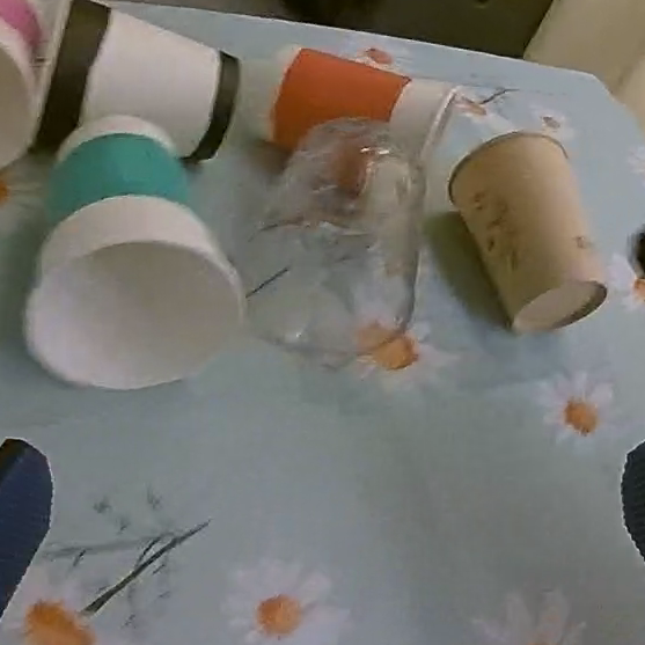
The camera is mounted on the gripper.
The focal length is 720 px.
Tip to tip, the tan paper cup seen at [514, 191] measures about 102 millimetres.
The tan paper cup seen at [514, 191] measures 57 millimetres across.
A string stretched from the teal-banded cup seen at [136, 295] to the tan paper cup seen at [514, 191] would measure 197 millimetres.
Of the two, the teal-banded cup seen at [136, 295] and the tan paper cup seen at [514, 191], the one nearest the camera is the teal-banded cup.
